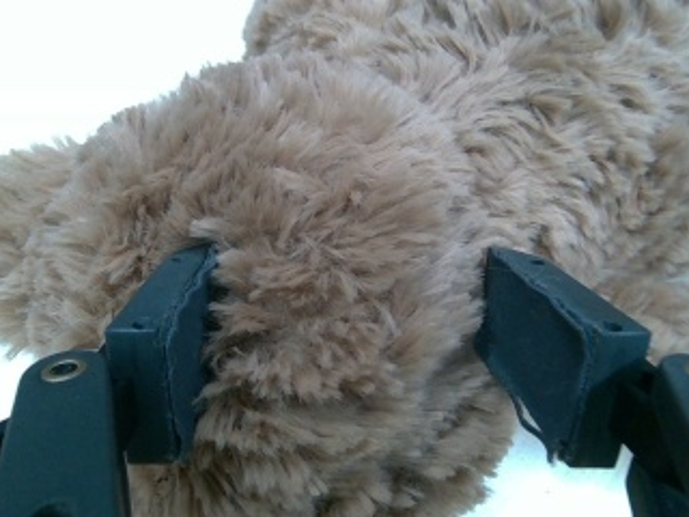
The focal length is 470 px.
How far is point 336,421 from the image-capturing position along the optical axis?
0.078m

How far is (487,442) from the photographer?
0.099 meters

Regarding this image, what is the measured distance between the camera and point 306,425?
7.7 cm

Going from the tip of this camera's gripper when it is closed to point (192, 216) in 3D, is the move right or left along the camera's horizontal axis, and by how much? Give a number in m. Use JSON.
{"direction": "left", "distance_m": 0.030}

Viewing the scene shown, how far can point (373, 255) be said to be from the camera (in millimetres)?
85

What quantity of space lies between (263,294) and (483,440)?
5.6cm

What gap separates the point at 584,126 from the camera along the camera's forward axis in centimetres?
12.3

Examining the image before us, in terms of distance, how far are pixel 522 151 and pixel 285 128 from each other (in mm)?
58

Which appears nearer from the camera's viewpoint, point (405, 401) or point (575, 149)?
point (405, 401)

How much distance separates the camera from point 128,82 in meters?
0.252

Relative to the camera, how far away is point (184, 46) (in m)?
0.275

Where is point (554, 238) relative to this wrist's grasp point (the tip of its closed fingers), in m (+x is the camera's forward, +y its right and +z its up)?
(0.000, 0.048, 0.012)

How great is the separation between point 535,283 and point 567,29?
0.278ft

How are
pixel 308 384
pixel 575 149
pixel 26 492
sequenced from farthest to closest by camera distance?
1. pixel 575 149
2. pixel 308 384
3. pixel 26 492

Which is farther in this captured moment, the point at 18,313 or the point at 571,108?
the point at 571,108

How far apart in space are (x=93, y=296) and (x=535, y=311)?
78mm

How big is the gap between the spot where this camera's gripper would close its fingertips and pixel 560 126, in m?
0.067

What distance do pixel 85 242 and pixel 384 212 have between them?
57mm

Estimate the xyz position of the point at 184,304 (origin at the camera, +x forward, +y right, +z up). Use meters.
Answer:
(0.068, -0.024, -0.007)

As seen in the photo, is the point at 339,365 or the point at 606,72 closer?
the point at 339,365

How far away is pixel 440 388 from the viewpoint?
92 millimetres

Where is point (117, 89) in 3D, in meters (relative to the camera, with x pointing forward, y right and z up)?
(0.248, -0.125, 0.093)

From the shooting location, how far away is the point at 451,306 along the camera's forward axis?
0.091 meters

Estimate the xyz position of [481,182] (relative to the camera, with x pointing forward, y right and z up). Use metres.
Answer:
(0.105, 0.030, 0.017)

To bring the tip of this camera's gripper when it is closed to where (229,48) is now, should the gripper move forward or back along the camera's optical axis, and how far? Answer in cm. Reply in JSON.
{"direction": "forward", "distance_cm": 16.5}

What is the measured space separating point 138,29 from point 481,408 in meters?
0.295

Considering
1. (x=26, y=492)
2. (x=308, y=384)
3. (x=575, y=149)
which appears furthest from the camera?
(x=575, y=149)
